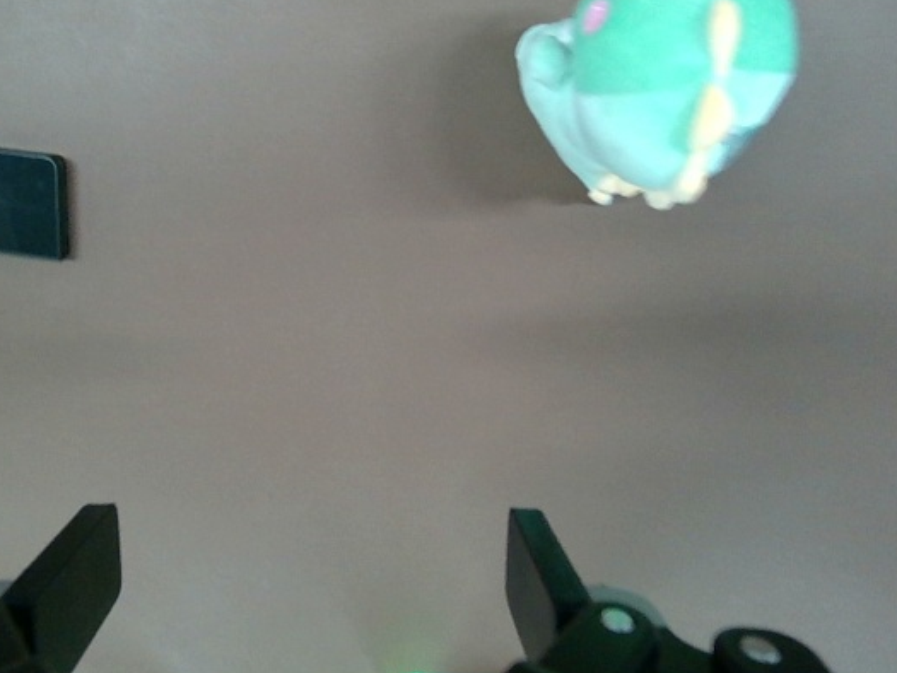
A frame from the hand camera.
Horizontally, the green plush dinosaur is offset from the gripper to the right.
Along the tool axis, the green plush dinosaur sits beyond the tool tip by 6.2 inches.
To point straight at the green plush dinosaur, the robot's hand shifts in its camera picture up.
